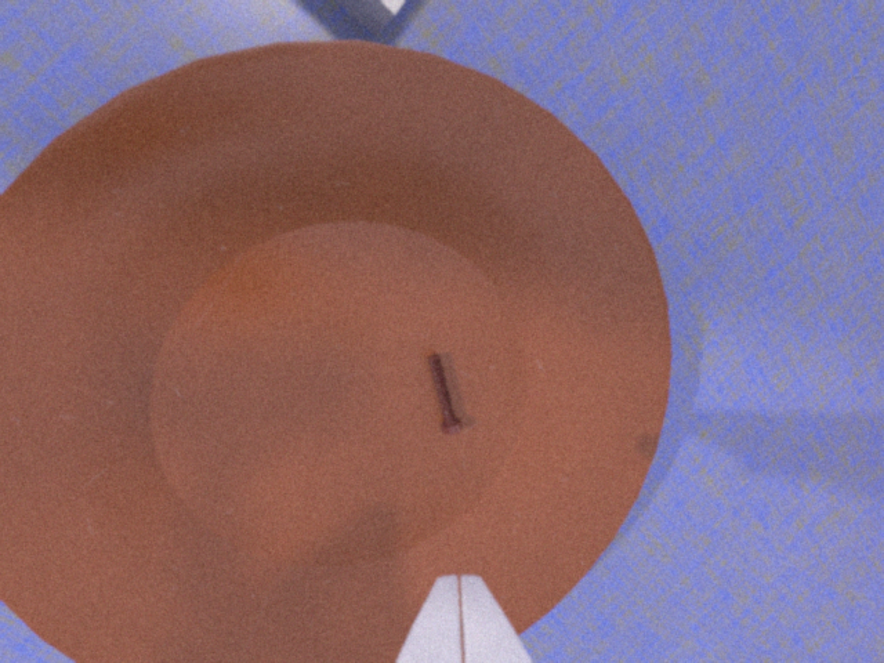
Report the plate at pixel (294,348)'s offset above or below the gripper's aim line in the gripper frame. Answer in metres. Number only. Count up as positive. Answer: 0.021
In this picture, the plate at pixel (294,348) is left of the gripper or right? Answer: left
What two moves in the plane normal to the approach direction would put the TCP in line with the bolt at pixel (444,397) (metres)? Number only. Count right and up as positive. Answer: (-0.002, 0.001)
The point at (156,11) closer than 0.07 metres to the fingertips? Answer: no
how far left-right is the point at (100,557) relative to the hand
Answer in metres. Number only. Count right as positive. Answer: -0.104
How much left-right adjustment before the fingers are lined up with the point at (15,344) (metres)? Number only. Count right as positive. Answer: -0.110
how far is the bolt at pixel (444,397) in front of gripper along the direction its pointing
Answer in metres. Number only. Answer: 0.080
